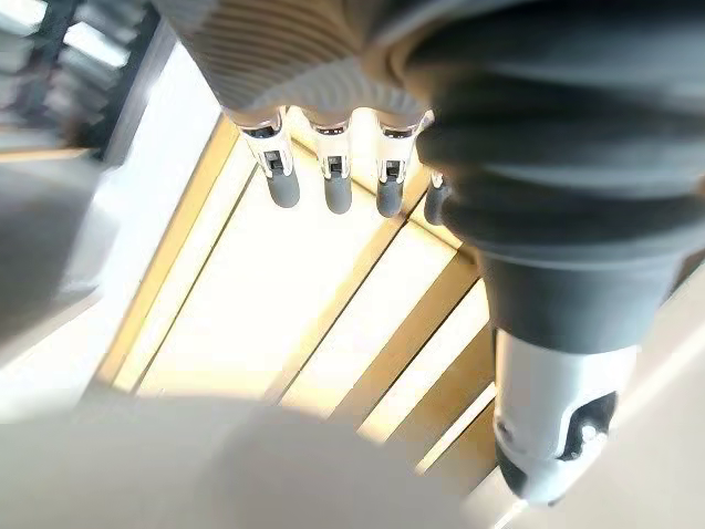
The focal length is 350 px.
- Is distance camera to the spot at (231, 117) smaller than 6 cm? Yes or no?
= no
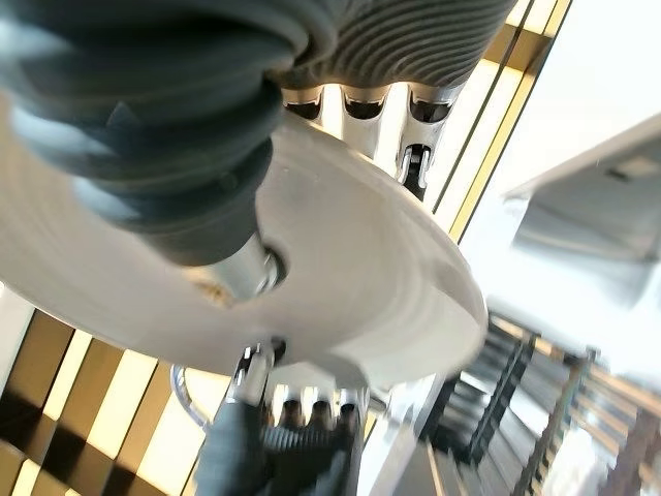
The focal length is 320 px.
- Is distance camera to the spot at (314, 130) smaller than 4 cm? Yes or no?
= no
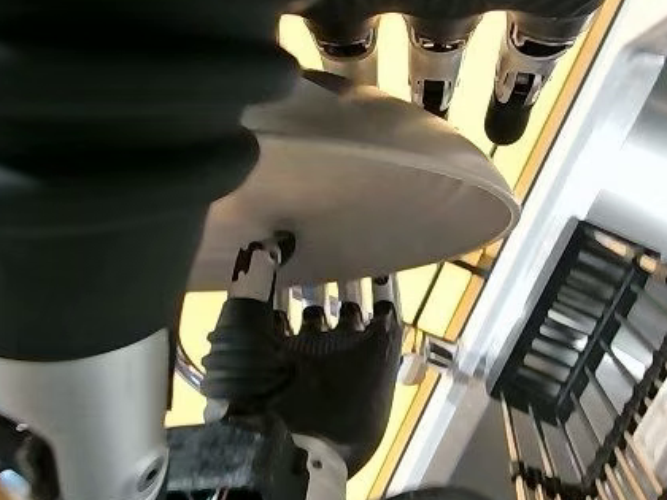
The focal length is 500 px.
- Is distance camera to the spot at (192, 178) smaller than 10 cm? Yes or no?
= yes
